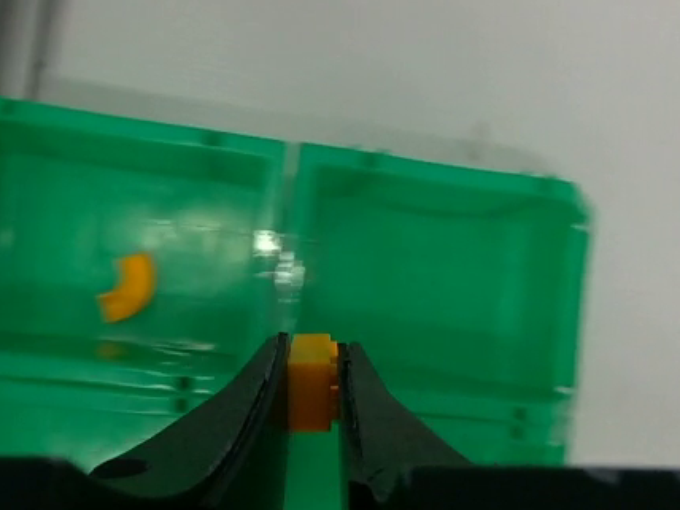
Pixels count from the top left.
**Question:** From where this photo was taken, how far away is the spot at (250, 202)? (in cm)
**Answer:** 36.0

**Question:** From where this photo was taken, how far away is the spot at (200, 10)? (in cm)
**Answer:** 36.5

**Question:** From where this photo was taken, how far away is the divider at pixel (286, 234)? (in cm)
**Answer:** 28.6

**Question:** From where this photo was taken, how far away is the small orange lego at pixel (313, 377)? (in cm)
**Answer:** 13.5

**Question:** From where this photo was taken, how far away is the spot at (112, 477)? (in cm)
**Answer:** 7.1

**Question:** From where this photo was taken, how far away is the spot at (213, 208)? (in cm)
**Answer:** 35.7

